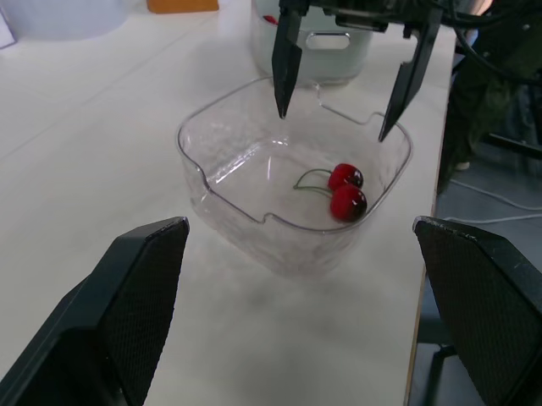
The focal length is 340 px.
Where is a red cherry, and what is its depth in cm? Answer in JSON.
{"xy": [349, 202], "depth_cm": 27.4}
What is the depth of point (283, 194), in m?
0.305
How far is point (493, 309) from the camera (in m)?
0.066
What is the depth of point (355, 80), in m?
0.448
